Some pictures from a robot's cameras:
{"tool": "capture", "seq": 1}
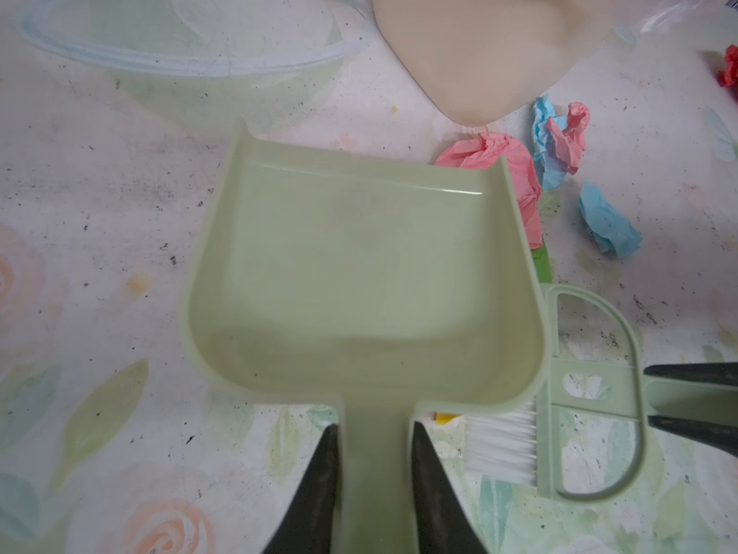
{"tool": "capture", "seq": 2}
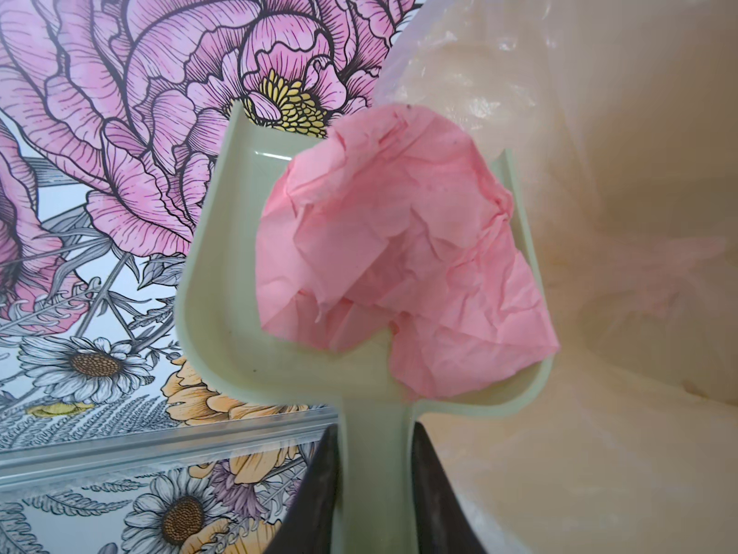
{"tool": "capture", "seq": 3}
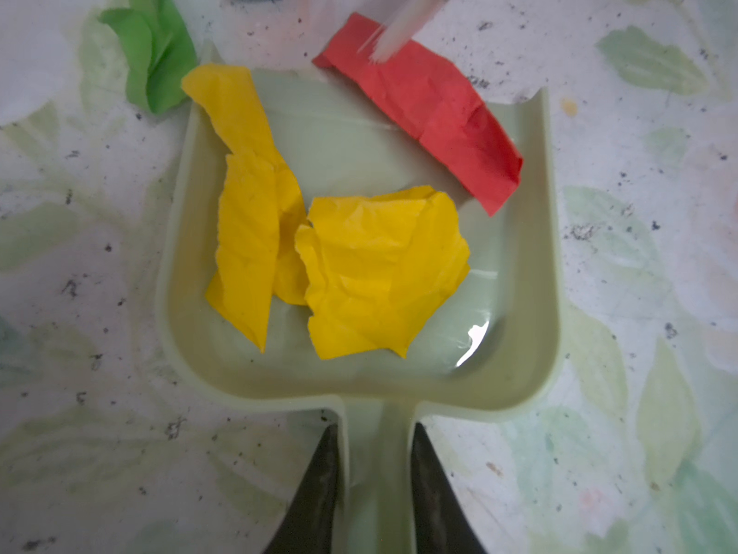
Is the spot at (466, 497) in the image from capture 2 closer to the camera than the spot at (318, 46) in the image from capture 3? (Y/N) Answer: N.
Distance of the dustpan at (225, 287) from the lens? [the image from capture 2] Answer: 4.8 in.
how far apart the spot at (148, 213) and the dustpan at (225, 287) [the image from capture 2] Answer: 9.5 in.
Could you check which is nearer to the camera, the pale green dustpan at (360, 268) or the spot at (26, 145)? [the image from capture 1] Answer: The pale green dustpan at (360, 268).
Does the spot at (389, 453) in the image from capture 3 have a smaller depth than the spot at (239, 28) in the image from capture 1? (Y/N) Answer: Y.
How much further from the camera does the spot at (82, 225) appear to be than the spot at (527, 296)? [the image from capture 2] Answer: 7.0 in.
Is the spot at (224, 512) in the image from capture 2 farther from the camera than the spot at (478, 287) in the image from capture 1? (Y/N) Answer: Y.
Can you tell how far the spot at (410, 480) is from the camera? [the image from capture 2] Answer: 3.3 in.
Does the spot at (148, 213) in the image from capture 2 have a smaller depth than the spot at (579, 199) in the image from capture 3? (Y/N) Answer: N.
